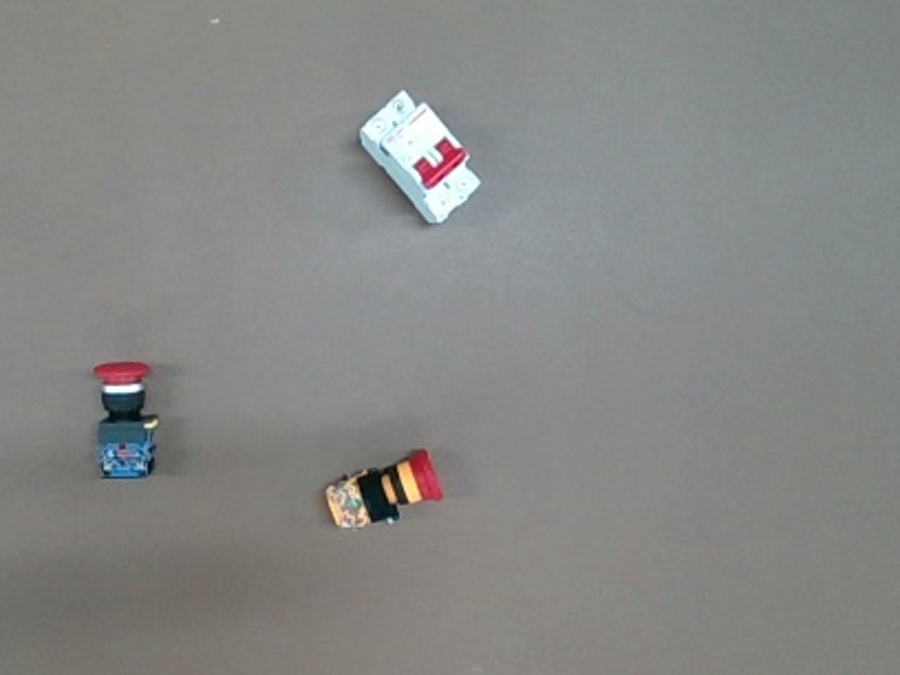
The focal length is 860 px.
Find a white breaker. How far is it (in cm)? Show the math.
Pixel: (404, 135)
Endpoints: (382, 110), (461, 201)
Size in pixels = √((461 − 382)² + (201 − 110)²) = 121 px
Actual size ≈ 7.7 cm
Distance = focal length × actual size / size in pixels = 860 × 7.7 / 121 = 54.7 cm
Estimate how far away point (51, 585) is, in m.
0.63
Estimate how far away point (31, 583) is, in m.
0.63
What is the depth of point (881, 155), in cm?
57.9
